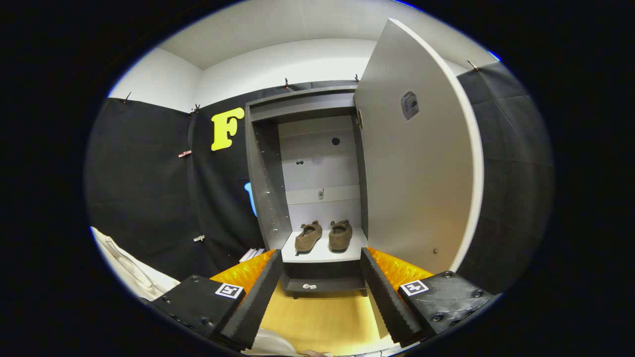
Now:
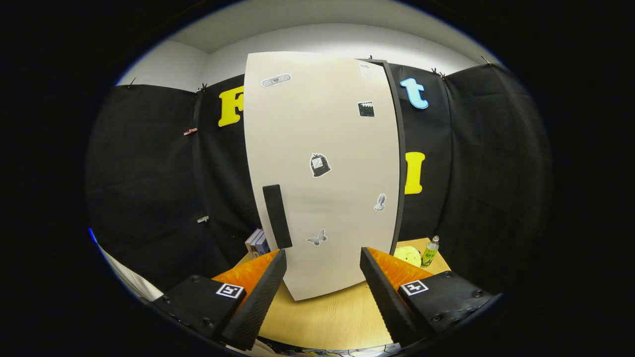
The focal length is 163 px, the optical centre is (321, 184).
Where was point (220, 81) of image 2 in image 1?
[212, 102]
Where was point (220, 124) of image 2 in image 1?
[213, 148]
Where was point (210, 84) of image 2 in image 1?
[203, 105]
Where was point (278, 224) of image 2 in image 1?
moved
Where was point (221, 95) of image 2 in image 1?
[213, 118]
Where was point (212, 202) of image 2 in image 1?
[207, 222]
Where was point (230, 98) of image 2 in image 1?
[222, 122]
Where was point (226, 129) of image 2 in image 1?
[219, 153]
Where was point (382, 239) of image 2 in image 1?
hidden
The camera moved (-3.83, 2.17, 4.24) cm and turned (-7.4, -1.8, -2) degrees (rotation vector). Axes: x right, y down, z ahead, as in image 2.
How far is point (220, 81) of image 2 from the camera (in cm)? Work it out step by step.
Same point in image 1: (212, 102)
Lens distortion: too large to triangulate
Depth: about 80.1 cm
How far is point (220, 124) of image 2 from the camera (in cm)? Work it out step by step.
Same point in image 1: (213, 148)
Lens distortion: too large to triangulate
Depth: about 86.9 cm
